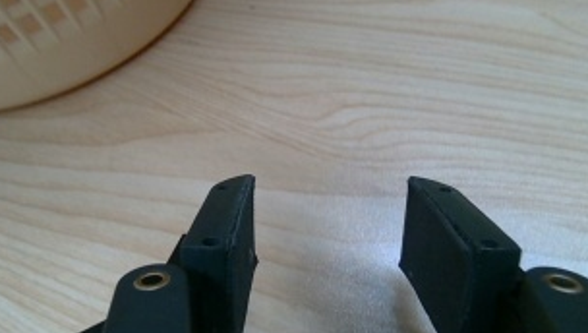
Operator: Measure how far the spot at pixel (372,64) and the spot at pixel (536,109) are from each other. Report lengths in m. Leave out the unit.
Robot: 0.061
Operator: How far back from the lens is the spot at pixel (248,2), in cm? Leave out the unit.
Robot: 20.5
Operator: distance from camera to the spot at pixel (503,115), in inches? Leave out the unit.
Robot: 5.8
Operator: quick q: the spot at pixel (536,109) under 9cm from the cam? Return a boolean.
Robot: false
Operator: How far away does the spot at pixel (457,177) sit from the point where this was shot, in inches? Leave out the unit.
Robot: 5.3
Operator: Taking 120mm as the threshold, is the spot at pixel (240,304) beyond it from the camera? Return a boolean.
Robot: false
